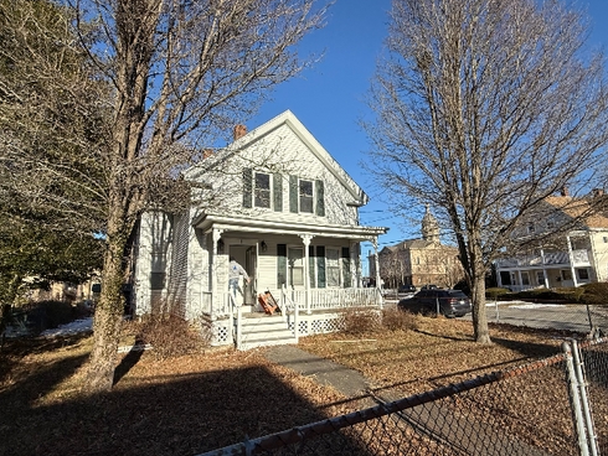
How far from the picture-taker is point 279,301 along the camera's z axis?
11482 mm

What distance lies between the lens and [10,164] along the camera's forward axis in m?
6.97

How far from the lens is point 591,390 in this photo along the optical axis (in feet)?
18.5

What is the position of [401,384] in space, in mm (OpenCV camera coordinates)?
(1685, 2729, 6098)

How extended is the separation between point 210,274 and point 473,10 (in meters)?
10.7

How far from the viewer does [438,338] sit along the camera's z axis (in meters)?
10.3

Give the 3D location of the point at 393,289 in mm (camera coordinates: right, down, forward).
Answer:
(11770, 8123, 46277)

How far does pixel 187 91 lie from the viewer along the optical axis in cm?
680

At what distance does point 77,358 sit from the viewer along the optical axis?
341 inches

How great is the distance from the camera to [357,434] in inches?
166

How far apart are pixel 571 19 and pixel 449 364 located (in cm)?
852

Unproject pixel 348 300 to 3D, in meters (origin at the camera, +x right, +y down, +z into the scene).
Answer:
(1.52, 2.53, 12.21)

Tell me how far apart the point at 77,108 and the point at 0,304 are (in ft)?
17.2

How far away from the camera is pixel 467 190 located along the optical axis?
953cm

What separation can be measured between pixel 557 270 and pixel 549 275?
0.82 metres

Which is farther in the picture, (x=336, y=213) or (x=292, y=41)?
(x=336, y=213)

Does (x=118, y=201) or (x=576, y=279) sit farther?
(x=576, y=279)

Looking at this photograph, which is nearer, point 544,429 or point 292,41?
point 544,429

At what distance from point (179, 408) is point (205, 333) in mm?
4667

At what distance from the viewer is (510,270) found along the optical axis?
3363 cm

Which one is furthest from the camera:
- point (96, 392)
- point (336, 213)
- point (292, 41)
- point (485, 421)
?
point (336, 213)

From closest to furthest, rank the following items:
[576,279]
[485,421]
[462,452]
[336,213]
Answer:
1. [462,452]
2. [485,421]
3. [336,213]
4. [576,279]

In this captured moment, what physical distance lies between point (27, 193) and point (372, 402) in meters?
6.45
